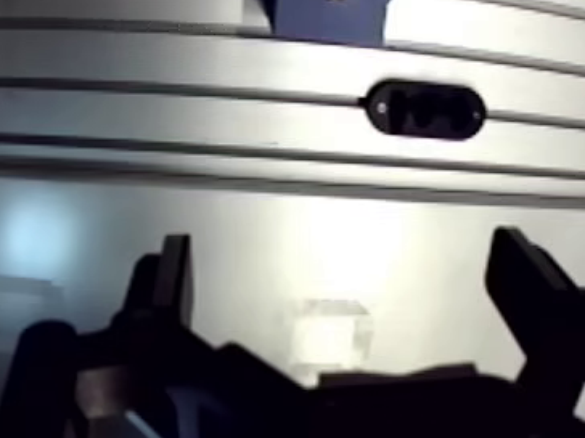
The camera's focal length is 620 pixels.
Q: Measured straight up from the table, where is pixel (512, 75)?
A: 0.0 in
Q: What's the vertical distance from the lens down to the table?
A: 18.5 in
